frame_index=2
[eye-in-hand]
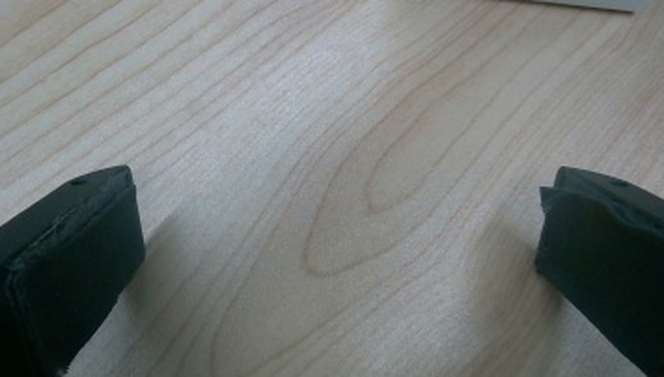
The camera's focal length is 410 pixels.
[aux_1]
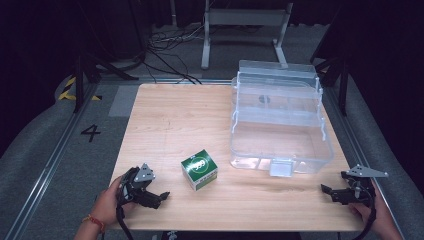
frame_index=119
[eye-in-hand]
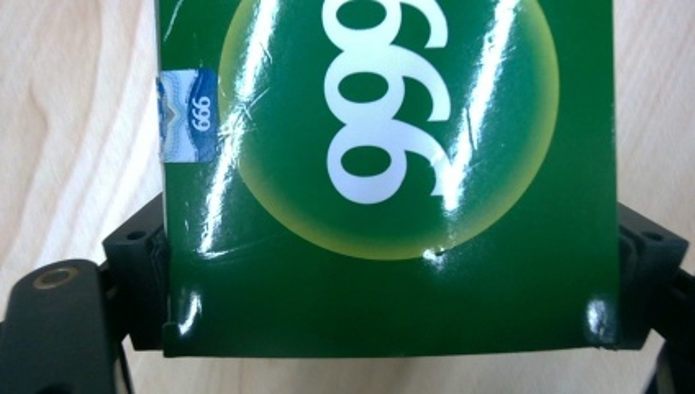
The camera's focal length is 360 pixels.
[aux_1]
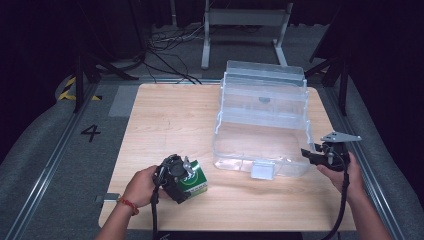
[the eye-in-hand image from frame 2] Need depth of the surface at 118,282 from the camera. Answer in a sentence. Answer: The camera sees the surface at 118,282 at a depth of 7.4 centimeters.
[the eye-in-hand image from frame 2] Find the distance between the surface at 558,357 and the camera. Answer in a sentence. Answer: From the lens, the surface at 558,357 is about 9.2 centimeters away.
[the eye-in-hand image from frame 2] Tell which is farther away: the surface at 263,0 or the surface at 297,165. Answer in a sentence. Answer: Of the surface at 263,0 and the surface at 297,165, the one with the larger depth is the surface at 263,0.
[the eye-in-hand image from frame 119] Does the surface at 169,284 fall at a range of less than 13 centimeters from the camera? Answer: Yes.
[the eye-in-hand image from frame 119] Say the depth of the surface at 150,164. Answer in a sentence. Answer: As far as I can tell, the surface at 150,164 is 13.5 centimeters from the camera.
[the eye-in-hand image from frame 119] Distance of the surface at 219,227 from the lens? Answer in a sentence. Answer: As far as I can tell, the surface at 219,227 is 6.9 centimeters from the camera.
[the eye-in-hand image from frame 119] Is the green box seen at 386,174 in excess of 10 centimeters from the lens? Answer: No.
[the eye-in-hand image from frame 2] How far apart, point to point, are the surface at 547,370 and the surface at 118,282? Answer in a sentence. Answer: Taking depth into account, the surface at 547,370 and the surface at 118,282 are 9.2 centimeters apart.
